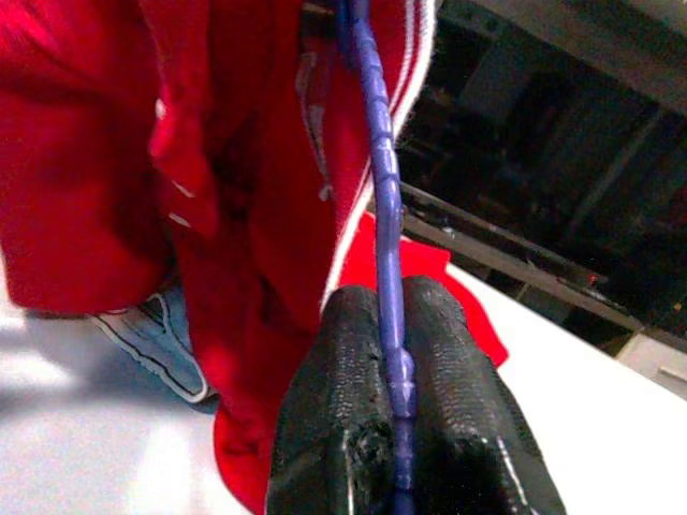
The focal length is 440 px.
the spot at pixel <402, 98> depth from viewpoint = 10.4 centimetres
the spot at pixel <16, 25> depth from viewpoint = 13.7 centimetres
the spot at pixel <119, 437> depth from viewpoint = 19.1 centimetres
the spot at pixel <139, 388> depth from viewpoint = 22.0 centimetres
